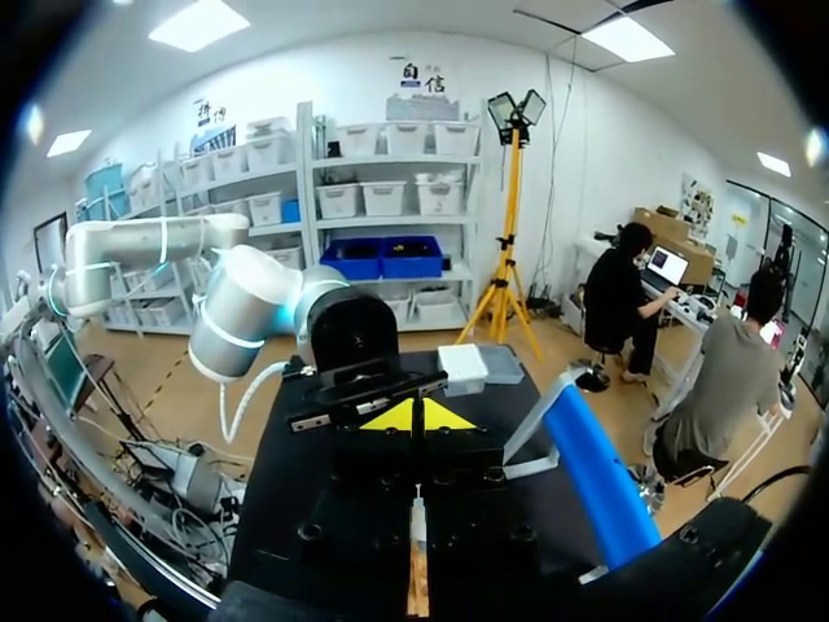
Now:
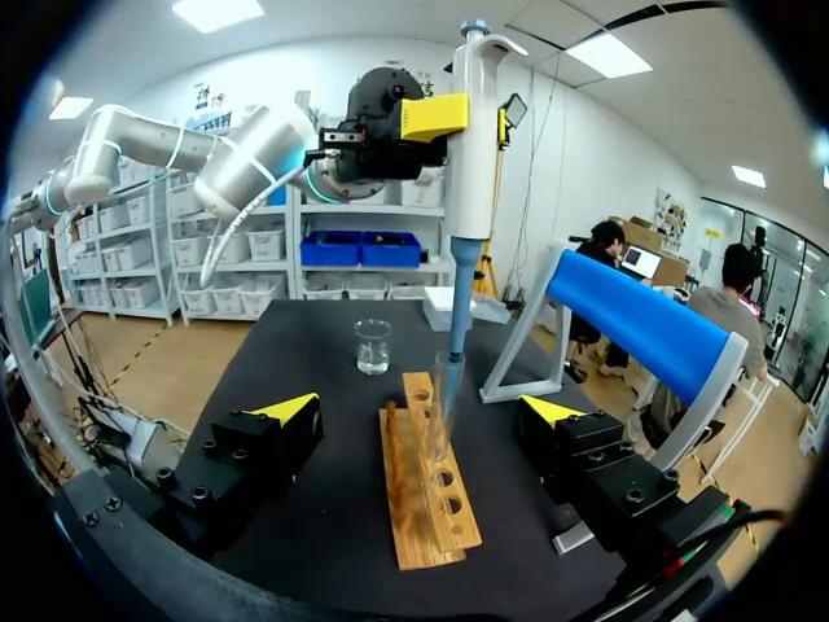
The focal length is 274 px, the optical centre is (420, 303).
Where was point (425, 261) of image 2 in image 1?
[448, 268]
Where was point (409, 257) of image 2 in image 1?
[431, 267]
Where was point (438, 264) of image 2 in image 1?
[462, 272]
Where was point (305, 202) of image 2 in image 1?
[320, 218]
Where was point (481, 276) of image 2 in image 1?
[505, 284]
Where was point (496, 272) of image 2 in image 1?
[521, 274]
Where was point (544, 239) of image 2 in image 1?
[570, 236]
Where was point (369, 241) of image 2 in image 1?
[390, 253]
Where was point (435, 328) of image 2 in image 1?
[450, 394]
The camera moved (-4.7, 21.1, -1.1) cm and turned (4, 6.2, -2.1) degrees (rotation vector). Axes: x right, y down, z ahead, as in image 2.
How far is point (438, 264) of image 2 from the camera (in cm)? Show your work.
Same point in image 1: (462, 272)
Lens distortion: small
Without the rotation = (462, 272) rotated by (-4, -6.2, 2.1) degrees = (433, 292)
Shift in y = 292 - 264 = 28 px
Pixels from centre = 292 - 303 = -11 px
Depth = (focal length * move down - pixels from centre * move ahead) / shift = (274 * 21.1 - (-11) * (-1.1)) / 28 = (5781.4 - 12.1) / 28 = 5769.3 / 28 = 206.0 cm
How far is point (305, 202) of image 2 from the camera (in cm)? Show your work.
Same point in image 1: (320, 218)
Lens distortion: too large to triangulate
Estimated depth ~ 174.9 cm
